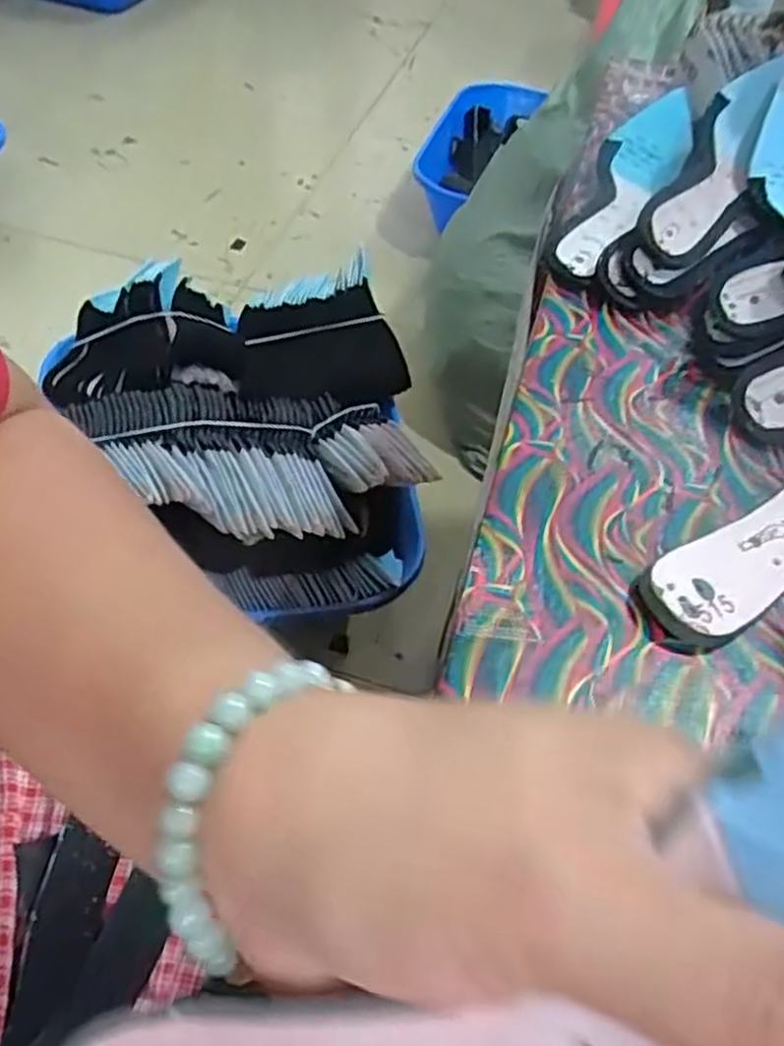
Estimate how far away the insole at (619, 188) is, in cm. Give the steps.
Opposite edges: (688, 100), (550, 270)
Real size ~ 16.0 cm
Apparent size = sqrt((688 - 550)**2 + (270 - 100)**2) = 219 px
Focal length ~ 780 px
Depth = focal length * real size / apparent size = 780 * 16.0 / 219 = 57.0 cm
